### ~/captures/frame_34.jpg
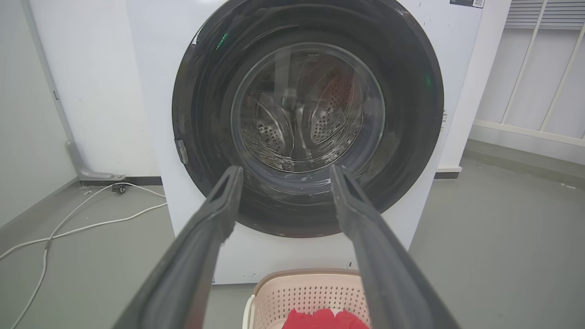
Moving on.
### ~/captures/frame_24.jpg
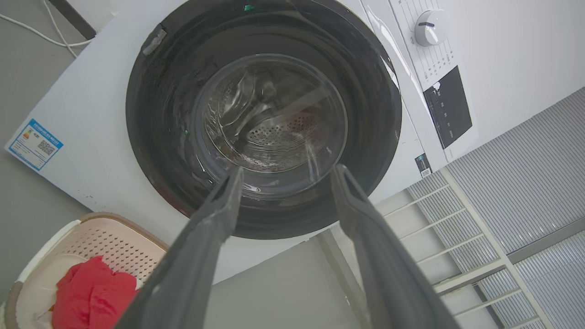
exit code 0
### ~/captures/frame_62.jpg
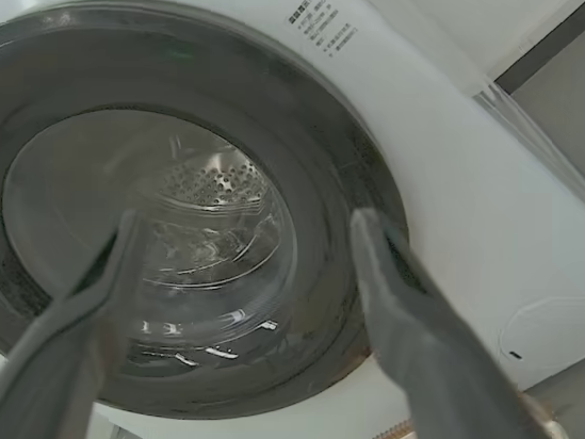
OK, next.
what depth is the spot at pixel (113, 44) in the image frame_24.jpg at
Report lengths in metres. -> The spot at pixel (113, 44) in the image frame_24.jpg sits 0.347 metres from the camera.
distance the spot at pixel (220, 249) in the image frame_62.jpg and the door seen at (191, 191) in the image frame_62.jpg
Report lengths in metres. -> The vector from the spot at pixel (220, 249) in the image frame_62.jpg to the door seen at (191, 191) in the image frame_62.jpg has a length of 0.082 metres.
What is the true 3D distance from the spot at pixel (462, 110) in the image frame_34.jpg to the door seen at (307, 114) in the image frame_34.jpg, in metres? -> Measured in 3D, the distance from the spot at pixel (462, 110) in the image frame_34.jpg to the door seen at (307, 114) in the image frame_34.jpg is 1.033 metres.
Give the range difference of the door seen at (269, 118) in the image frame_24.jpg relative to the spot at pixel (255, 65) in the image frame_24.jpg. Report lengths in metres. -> The depth gap between the spot at pixel (255, 65) in the image frame_24.jpg and the farther door seen at (269, 118) in the image frame_24.jpg is 0.087 metres.
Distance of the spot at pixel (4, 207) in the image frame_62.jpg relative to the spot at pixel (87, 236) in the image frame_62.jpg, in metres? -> The distance of the spot at pixel (87, 236) in the image frame_62.jpg from the spot at pixel (4, 207) in the image frame_62.jpg is about 0.094 metres.
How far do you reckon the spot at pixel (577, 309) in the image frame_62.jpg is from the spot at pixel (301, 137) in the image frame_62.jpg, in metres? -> As the crow flies, the spot at pixel (577, 309) in the image frame_62.jpg to the spot at pixel (301, 137) in the image frame_62.jpg is 0.357 metres.
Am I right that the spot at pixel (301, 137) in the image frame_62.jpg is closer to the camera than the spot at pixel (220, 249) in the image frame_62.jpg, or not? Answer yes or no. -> yes
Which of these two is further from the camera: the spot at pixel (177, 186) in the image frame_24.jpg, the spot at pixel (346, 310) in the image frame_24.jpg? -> Of the spot at pixel (177, 186) in the image frame_24.jpg and the spot at pixel (346, 310) in the image frame_24.jpg, the more remote from the camera is the spot at pixel (346, 310) in the image frame_24.jpg.
